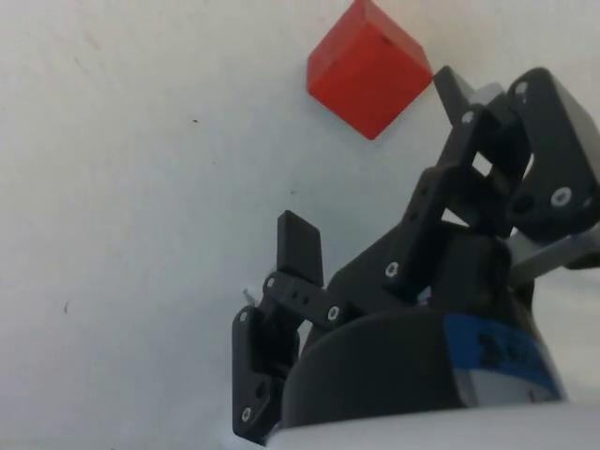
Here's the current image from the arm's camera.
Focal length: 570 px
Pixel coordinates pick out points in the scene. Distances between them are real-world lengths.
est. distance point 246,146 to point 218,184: 3.7 cm
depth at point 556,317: 47.5 cm
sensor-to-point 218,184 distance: 40.3 cm
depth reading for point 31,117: 37.5 cm
